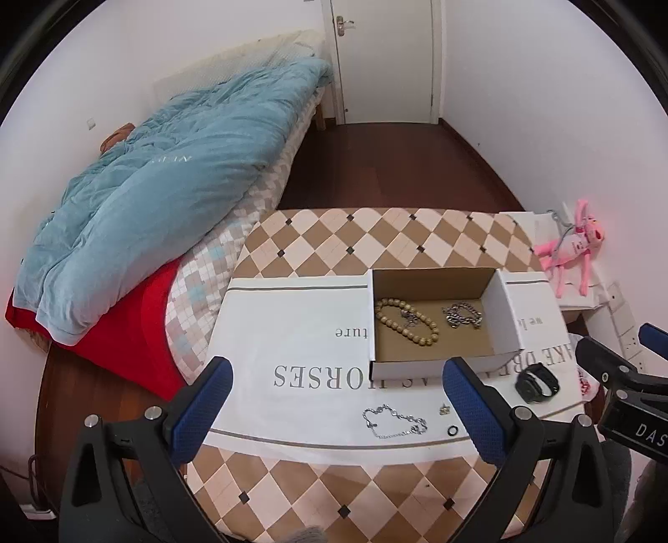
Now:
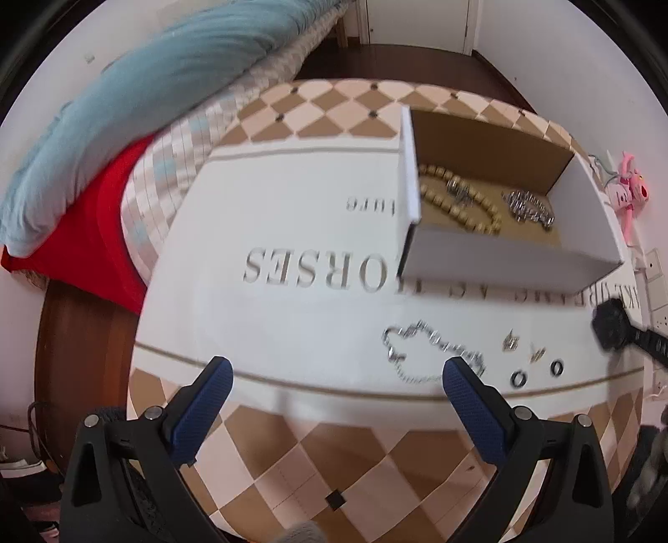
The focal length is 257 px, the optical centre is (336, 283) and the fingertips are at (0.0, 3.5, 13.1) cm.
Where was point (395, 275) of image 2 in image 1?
[368, 378]
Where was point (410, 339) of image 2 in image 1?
[379, 414]
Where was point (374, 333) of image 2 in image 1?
[357, 412]
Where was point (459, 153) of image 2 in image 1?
[408, 289]
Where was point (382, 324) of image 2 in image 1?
[361, 408]
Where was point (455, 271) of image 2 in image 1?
[404, 374]
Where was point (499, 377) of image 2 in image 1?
[440, 430]
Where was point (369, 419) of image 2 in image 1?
[359, 461]
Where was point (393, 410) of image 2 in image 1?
[372, 455]
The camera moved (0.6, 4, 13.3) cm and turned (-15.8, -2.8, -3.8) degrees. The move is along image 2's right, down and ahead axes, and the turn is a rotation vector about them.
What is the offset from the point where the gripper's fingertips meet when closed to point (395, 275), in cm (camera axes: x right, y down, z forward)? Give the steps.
Same point in image 1: (368, 378)
Lens distortion: too large to triangulate
Estimated depth ~ 18.7 cm
Right of the camera ~ 4.5 cm
Down from the camera ~ -0.7 cm
Offset = (right, down, depth) - fingertips = (4.5, -0.7, 18.7) - (0.0, 3.5, 13.1) = (4.5, -4.2, 5.6) cm
Between the fingers? no
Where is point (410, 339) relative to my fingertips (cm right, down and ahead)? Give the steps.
Same point in image 1: (379, 414)
Lens distortion: noticeable, but triangulation still works here
Without the rotation = (379, 414) rotated by (15.8, 2.8, 3.8) degrees = (382, 337)
Shift in x = 382 - 410 = -28 px
Pixels from centre = 382 - 336 = 46 px
Depth = (focal length * move right - pixels from centre * move ahead) / shift = (257 * 0.6 - 46 * 13.3) / (-28) = (154.2 - 611.8) / (-28) = -457.6 / (-28) = 16.3 cm
Right of the camera ~ 4.9 cm
Down from the camera ~ 3.7 cm
Offset = (right, down, depth) - fingertips = (4.9, 3.7, 16.3) - (0.0, 3.5, 13.1) = (4.9, 0.2, 3.2) cm
Between the fingers? no
